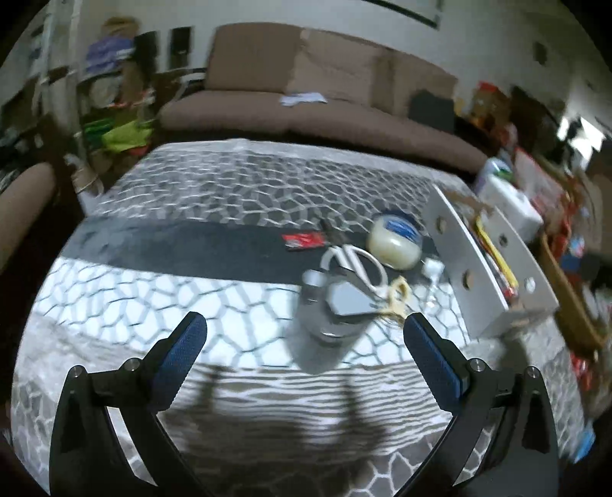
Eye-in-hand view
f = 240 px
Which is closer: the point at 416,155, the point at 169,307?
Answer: point at 169,307
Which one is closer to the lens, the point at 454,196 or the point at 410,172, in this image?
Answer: point at 454,196
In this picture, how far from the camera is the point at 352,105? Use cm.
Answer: 115.3
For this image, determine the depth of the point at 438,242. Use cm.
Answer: 32.6
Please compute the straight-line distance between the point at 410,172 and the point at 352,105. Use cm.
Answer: 87.1
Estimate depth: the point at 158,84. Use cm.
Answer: 75.6
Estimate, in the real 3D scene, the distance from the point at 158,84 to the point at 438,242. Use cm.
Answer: 125.4
